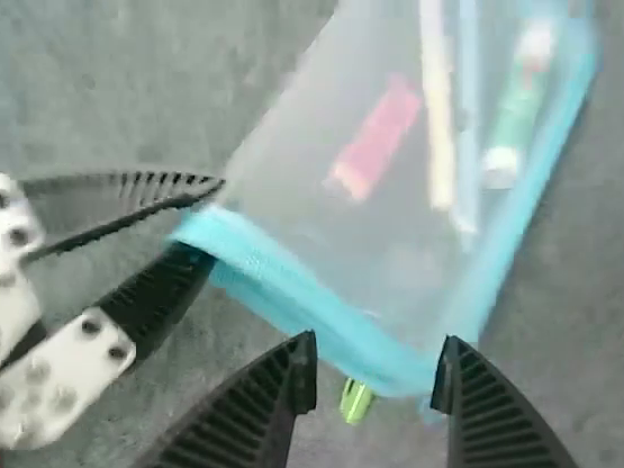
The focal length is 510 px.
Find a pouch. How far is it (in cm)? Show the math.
Pixel: (408, 169)
Endpoints: (289, 79), (518, 245)
Size in pixels = √((518 − 289)² + (245 − 79)²) = 283 px
Real size ≈ 14.7 cm
Depth = focal length × real size ÷ size in pixels = 510 × 14.7 ÷ 283 = 26.5 cm
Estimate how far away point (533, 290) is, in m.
0.281
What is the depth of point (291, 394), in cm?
11.4
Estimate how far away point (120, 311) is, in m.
0.157
